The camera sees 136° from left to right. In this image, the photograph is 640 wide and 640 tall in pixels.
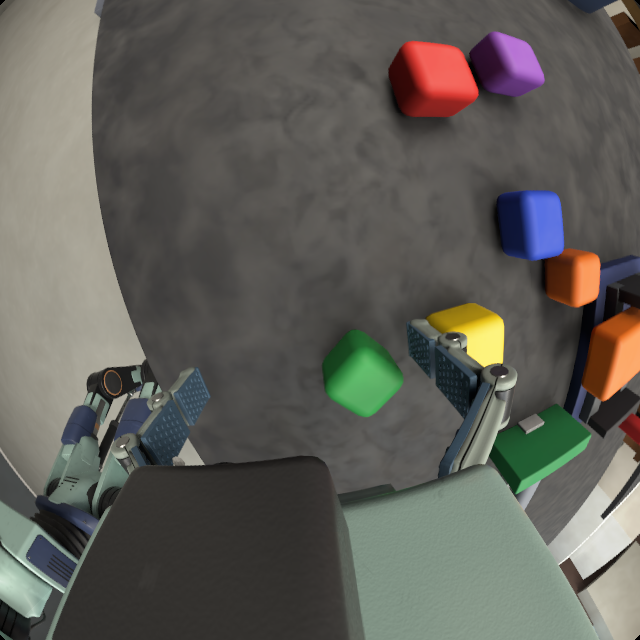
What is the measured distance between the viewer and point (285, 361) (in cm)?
21.5

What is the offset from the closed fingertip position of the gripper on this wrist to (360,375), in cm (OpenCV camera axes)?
(3.6, 0.7, -0.5)

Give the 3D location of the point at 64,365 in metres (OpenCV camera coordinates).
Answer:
(-1.559, 0.278, 1.109)

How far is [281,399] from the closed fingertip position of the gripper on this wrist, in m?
0.07

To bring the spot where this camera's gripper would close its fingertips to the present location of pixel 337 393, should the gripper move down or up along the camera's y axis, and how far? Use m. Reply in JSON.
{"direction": "down", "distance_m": 0.020}

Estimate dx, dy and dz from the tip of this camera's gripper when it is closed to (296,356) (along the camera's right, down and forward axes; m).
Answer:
(-0.008, 0.002, 0.044)

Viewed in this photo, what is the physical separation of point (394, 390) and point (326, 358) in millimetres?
57

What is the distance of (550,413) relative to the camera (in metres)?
0.25

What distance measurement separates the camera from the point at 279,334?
0.21 meters

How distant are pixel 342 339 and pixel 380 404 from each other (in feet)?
0.18

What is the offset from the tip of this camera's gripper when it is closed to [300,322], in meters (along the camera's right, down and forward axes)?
(-0.004, -0.025, 0.035)

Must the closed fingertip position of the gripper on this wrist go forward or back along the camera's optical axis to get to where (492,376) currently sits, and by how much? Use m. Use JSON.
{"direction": "back", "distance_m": 0.080}

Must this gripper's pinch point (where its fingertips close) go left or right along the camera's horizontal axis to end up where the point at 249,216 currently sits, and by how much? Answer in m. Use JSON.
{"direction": "left", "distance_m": 0.039}

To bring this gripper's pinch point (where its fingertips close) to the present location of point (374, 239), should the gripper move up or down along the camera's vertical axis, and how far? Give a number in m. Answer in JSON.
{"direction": "up", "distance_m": 0.086}

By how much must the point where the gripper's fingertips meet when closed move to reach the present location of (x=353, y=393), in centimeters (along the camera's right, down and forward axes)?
(3.3, 2.0, -0.1)

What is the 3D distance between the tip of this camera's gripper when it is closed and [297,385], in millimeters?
60

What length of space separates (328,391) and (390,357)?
0.05m

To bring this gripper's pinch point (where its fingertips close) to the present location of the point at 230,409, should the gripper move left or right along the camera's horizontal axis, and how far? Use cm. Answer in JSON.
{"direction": "left", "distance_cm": 7.0}

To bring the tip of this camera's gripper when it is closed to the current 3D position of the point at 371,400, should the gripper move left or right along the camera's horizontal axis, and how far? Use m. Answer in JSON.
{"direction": "right", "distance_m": 0.045}

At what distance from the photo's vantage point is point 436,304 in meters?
0.21
